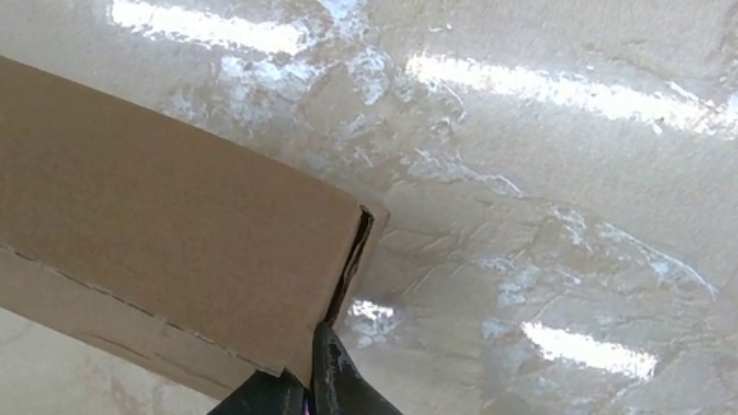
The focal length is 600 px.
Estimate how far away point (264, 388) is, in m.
0.102
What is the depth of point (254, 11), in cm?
23.6
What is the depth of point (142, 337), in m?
0.151
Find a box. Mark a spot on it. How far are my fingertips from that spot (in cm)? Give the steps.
Where the fingertips would meet: at (309, 340), depth ≈ 14.9 cm
Box: at (100, 218), depth ≈ 11.7 cm
Forward = object depth - fingertip depth = 11.7 - 14.9 = -3.2 cm
Right of the fingertips ≈ -4.1 cm
Down from the fingertips ≈ -2.8 cm
Total distance = √(forward² + right² + down²) = √((-3.2)² + (-4.1)² + (-2.8)²) = 5.9 cm
